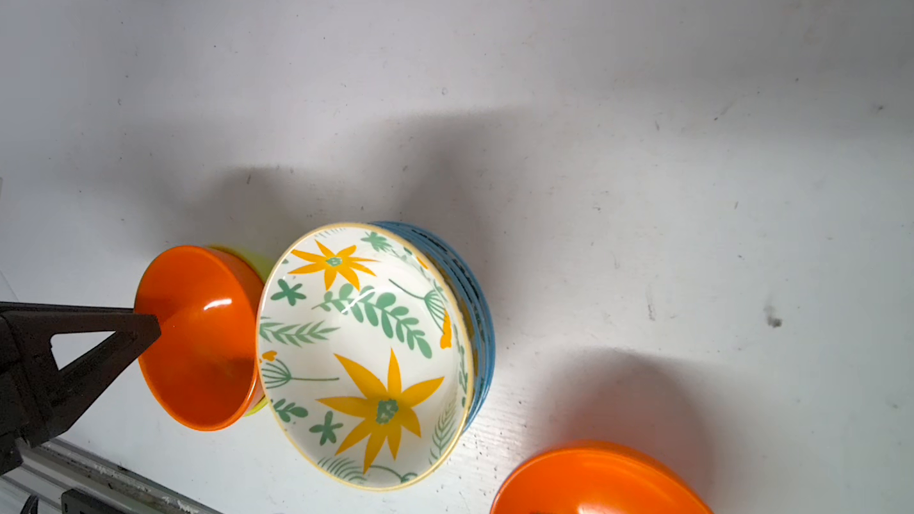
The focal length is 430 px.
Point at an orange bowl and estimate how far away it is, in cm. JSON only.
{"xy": [202, 288], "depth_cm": 30.9}
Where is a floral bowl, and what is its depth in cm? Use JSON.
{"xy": [360, 328], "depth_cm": 25.7}
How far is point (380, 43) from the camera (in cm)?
28.0
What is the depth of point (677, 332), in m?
0.23
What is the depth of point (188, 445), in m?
0.41
